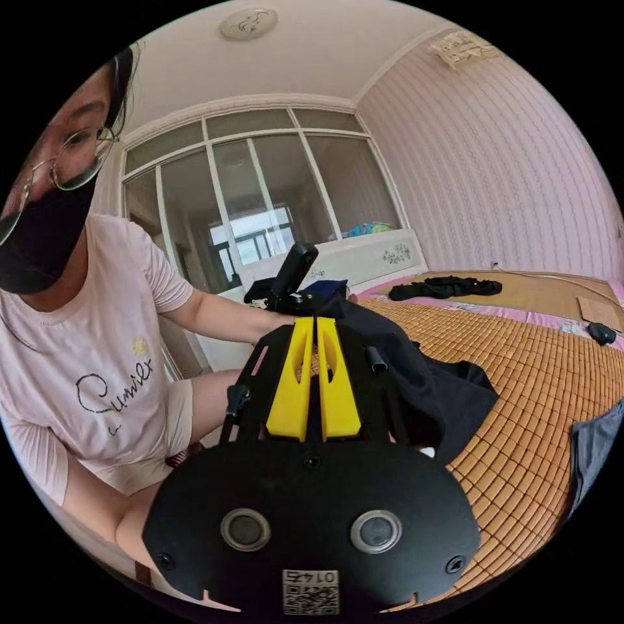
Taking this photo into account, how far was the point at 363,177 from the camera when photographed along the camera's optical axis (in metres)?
1.881

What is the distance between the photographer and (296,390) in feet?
0.236

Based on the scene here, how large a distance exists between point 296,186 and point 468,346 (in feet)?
6.205

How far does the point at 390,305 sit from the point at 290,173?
5.281 ft

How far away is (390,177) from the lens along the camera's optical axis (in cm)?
178.2

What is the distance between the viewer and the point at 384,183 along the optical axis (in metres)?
1.869

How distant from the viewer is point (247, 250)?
147.7cm

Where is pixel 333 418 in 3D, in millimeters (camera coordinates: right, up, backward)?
(7, -37, -61)

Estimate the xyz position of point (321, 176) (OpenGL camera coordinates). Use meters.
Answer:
(0.087, 1.585, -1.691)

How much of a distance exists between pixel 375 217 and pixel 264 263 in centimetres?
153.5

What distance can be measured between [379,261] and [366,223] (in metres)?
0.661

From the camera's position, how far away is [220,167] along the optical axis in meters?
1.253

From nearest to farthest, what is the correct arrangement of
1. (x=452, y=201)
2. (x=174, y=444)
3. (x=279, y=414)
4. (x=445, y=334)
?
(x=279, y=414) → (x=174, y=444) → (x=445, y=334) → (x=452, y=201)

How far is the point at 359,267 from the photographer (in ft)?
5.442

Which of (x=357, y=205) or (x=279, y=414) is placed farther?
(x=357, y=205)

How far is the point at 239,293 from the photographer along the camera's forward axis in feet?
5.010

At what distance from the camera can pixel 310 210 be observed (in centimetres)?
162.4

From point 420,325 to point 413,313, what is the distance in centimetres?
16.3

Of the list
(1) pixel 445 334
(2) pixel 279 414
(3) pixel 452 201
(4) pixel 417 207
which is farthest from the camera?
(4) pixel 417 207

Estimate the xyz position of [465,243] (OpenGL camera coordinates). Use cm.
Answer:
(151.6, 73.7, -134.4)

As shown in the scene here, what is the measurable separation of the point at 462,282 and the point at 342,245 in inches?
41.90

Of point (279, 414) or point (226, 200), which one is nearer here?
point (279, 414)

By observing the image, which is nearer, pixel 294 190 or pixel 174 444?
pixel 174 444
